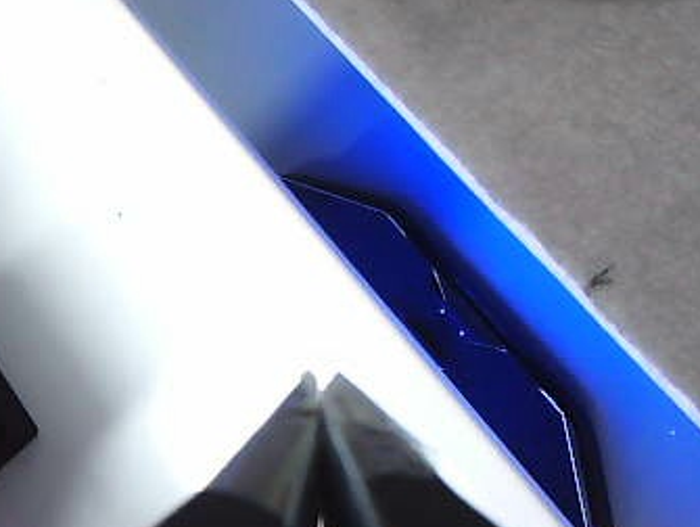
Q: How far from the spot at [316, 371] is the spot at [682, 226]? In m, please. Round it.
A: From the spot at [682, 226] to the spot at [316, 371] it is 0.13 m.
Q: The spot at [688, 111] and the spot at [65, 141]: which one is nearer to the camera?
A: Looking at the spot at [688, 111] and the spot at [65, 141], the camera sits closer to the spot at [688, 111].
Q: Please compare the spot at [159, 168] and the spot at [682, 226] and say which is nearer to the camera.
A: From the camera's viewpoint, the closer of the spot at [159, 168] and the spot at [682, 226] is the spot at [682, 226].
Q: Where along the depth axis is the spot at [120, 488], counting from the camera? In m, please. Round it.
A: The range from the camera to the spot at [120, 488] is 0.34 m.
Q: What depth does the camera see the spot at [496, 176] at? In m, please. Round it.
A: In camera coordinates, the spot at [496, 176] has a depth of 0.32 m.
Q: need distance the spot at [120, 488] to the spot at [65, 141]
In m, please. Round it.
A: The actual distance between the spot at [120, 488] and the spot at [65, 141] is close to 0.13 m.
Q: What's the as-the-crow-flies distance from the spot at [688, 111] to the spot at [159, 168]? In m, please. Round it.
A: In the real scene, the spot at [688, 111] and the spot at [159, 168] are separated by 0.19 m, point to point.
